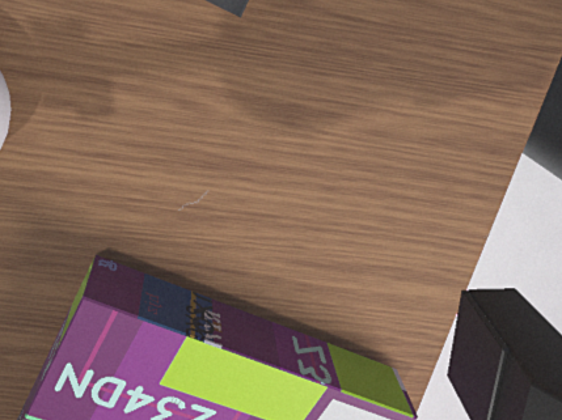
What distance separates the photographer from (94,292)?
217 mm

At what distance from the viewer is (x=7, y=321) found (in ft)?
0.815

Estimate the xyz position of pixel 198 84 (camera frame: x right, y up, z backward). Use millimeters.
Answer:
(-32, 49, -211)

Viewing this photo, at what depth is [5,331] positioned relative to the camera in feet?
0.823

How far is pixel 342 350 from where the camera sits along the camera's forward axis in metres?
0.279

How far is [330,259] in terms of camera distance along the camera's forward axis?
256 millimetres

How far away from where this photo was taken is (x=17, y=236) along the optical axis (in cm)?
23.0

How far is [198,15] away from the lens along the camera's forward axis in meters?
0.199

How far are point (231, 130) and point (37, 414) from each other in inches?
5.74

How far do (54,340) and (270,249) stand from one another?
110 mm

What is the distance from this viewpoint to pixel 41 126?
209 millimetres

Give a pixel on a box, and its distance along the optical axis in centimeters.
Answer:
(197, 398), 24.2 centimeters

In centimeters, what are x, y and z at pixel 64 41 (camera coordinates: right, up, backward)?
(-8.0, 6.2, -19.6)
